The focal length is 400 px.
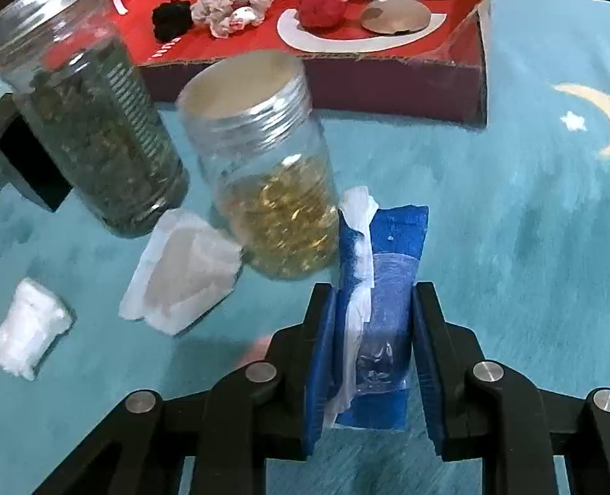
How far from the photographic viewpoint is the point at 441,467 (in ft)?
0.351

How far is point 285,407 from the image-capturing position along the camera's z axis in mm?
77

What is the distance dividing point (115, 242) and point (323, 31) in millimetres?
207

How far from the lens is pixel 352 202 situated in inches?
5.18

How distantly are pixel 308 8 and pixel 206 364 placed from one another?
246 millimetres

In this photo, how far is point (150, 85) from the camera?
9.47 inches

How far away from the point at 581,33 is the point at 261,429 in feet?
1.072

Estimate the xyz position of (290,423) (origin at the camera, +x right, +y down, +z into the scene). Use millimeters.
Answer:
(-4, 34, 73)

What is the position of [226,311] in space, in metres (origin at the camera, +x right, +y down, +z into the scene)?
(-0.032, 0.026, 0.158)

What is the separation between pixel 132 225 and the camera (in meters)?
0.189

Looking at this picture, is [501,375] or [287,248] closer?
[501,375]

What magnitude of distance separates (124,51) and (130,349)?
126mm

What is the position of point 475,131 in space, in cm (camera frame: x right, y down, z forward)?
(8.6, -5.8, 18.2)

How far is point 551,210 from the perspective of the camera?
0.146 metres

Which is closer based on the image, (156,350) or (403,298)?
(403,298)

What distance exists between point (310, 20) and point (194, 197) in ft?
0.533

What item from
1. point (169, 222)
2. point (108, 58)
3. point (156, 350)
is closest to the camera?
point (108, 58)

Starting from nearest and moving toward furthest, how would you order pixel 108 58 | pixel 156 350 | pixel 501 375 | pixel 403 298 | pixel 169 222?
pixel 501 375 → pixel 403 298 → pixel 108 58 → pixel 156 350 → pixel 169 222

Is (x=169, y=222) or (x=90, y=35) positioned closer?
(x=90, y=35)

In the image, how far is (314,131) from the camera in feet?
0.401

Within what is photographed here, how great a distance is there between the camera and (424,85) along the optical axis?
168mm

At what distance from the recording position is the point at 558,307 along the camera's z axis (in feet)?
0.406

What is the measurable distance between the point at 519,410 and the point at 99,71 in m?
0.171
